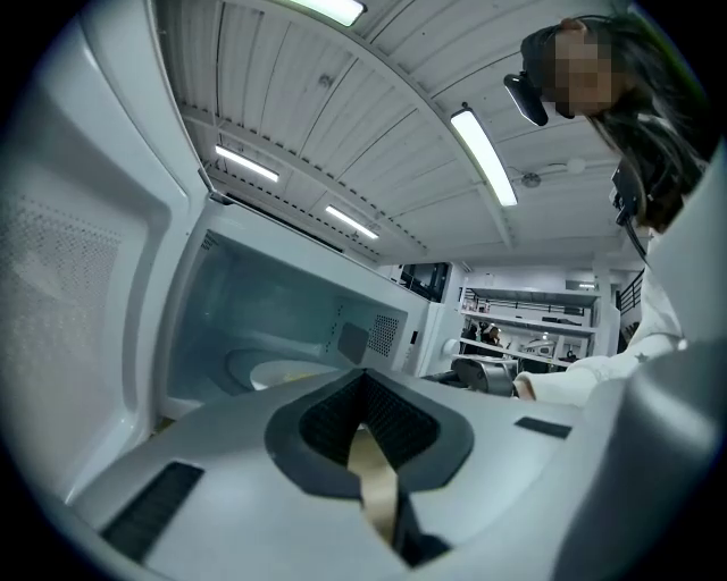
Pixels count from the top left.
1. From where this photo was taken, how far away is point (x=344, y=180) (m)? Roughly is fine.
2.50m.
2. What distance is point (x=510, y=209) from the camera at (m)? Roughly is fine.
1.82m.
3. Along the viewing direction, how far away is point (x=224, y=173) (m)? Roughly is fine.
2.55m.
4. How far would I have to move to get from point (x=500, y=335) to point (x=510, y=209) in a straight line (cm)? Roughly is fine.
207cm.
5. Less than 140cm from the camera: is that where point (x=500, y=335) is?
No.
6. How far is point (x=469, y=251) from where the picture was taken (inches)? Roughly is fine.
121in.
